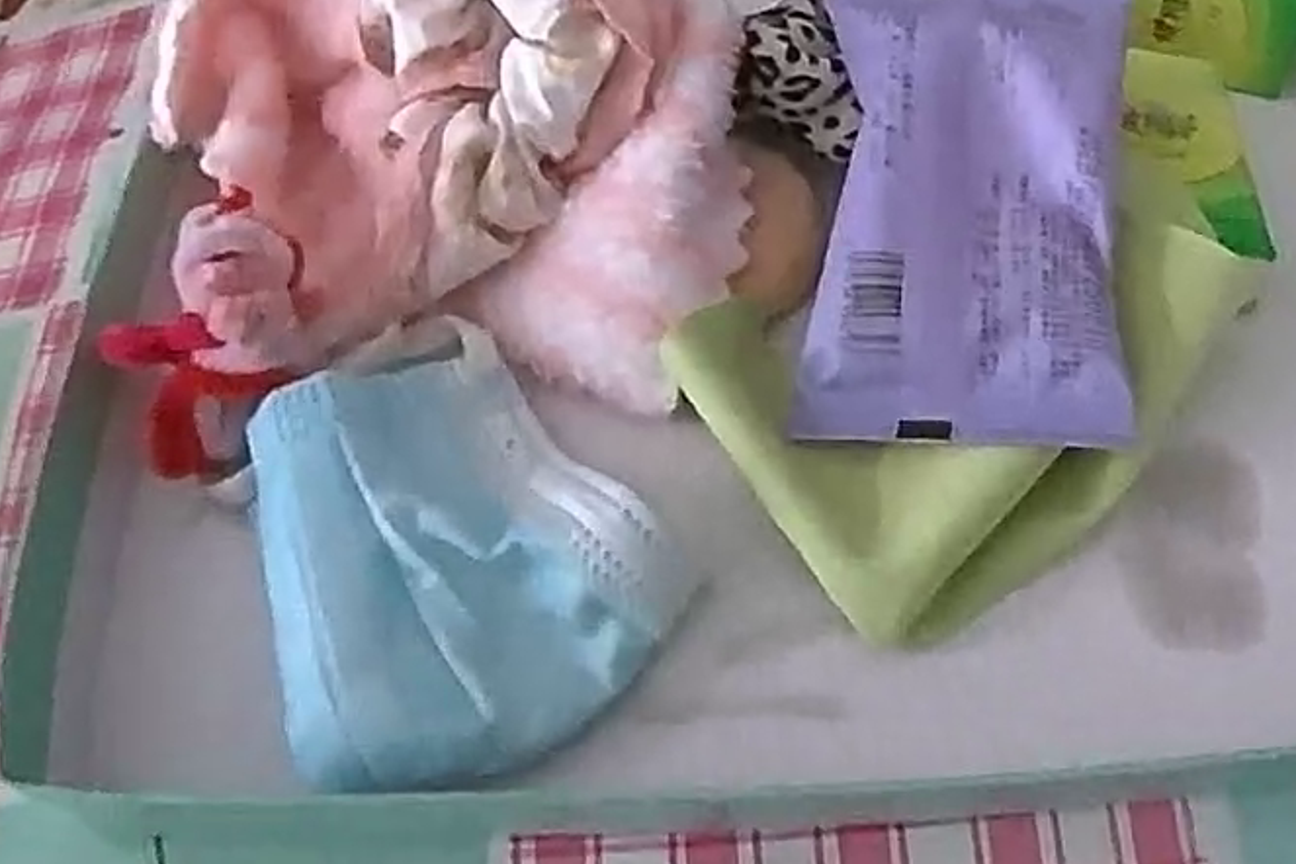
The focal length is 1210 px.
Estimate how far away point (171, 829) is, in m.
0.199
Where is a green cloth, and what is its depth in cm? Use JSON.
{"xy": [933, 505], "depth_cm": 20.7}
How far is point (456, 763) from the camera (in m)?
0.196
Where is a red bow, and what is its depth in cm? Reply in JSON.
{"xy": [161, 346], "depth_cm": 21.9}
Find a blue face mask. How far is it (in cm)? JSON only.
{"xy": [454, 577], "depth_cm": 20.3}
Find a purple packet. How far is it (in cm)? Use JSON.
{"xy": [974, 223], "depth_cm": 21.0}
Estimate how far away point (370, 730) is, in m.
0.191
